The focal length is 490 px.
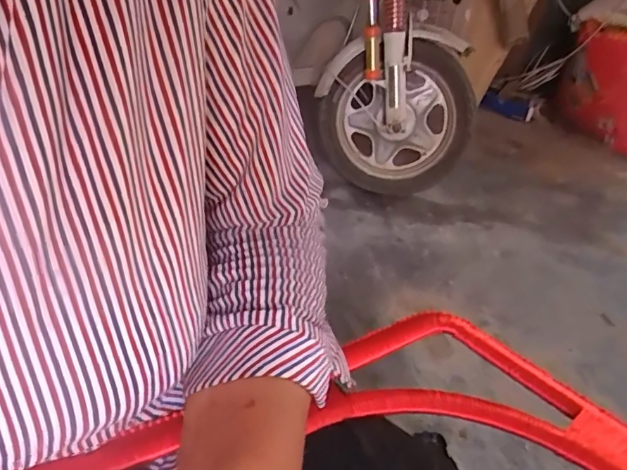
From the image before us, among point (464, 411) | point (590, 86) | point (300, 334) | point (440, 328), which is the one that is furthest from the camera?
point (590, 86)

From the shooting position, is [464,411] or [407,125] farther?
[407,125]

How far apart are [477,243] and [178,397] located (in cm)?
112.3

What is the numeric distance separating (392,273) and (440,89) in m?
0.539

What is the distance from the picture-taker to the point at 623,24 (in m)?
2.065

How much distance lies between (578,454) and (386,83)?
1.102 meters

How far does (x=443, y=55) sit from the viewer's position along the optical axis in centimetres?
131.8

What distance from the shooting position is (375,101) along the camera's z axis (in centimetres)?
132.8

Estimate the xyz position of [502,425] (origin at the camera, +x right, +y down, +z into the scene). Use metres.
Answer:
(0.112, 0.113, 0.294)

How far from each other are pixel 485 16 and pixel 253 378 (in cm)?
233.5

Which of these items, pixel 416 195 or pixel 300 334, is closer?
pixel 300 334

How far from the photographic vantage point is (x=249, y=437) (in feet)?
0.696

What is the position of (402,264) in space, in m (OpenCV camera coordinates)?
(0.211, 0.071, 1.166)

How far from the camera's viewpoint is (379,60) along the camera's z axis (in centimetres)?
124.7

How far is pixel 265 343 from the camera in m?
0.255

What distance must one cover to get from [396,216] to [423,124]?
0.269 meters

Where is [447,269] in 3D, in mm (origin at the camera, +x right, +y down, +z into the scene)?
(312, 79, 1147)

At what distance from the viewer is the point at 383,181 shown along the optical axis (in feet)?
4.657

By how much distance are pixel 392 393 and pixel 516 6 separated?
2.233m

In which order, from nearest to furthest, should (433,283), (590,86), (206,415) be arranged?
(206,415) → (433,283) → (590,86)

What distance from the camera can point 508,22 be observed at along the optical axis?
211.0 cm

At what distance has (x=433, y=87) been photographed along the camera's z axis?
133.6cm

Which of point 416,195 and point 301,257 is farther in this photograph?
point 416,195
